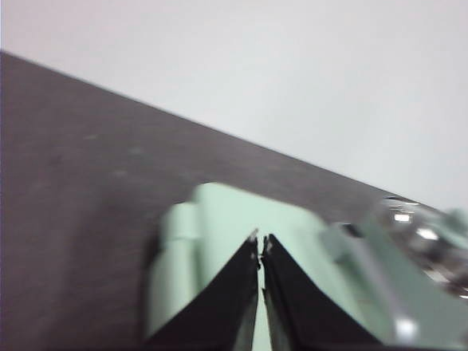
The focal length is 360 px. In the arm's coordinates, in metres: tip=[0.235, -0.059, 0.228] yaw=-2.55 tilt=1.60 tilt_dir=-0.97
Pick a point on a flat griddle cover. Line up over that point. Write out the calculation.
Flat griddle cover: pixel (231, 223)
Where the gripper would land: below the image
Error right in the image ≈ 0.018 m
Error up in the image ≈ 0.197 m
Image right, in the arm's axes = (cos(yaw), sin(yaw)) = (cos(-2.55), sin(-2.55)) = (-0.830, -0.558)
Image up, in the arm's axes = (-sin(yaw), cos(yaw)) = (0.558, -0.830)
Move = error right × image right + error up × image up = 0.018 × (-0.830, -0.558) + 0.197 × (0.558, -0.830) = (0.095, -0.174) m
Goal = tip + move = (0.235, -0.059) + (0.095, -0.174) = (0.330, -0.233) m
Distance to move = √(0.095² + (-0.174)²) = 0.198 m
Lined up already (within 0.02 m)? 0.198 ≥ 0.02, so no
